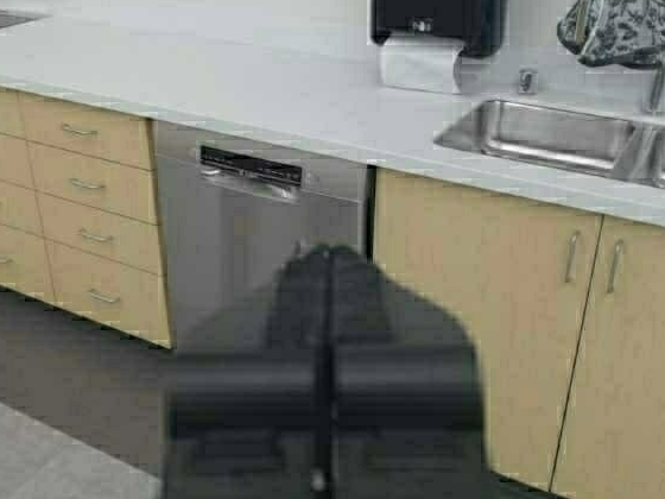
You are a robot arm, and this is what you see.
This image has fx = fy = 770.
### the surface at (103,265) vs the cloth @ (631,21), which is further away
The surface at (103,265)

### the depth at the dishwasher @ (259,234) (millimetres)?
1612 mm

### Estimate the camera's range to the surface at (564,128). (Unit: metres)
1.601 m

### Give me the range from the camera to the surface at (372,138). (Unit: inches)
56.2 in

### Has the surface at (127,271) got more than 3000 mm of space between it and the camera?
No

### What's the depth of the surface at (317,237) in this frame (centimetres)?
152.9 cm

